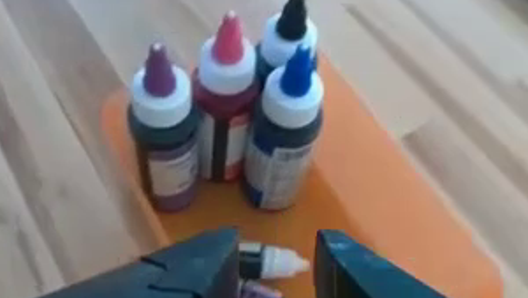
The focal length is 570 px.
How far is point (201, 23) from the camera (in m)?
0.42
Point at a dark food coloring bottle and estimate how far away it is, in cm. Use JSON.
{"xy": [166, 117], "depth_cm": 25.8}
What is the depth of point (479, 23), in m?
0.43
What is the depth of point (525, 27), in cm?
43.6
